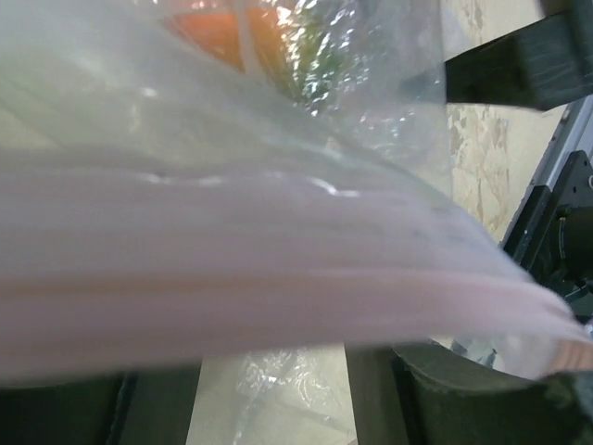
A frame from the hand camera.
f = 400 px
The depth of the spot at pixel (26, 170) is 147 mm.
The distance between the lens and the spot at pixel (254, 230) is 187 mm.
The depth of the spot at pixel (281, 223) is 195 mm.
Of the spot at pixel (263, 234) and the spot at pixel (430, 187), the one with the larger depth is the spot at pixel (430, 187).
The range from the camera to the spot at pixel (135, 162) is 168 mm.
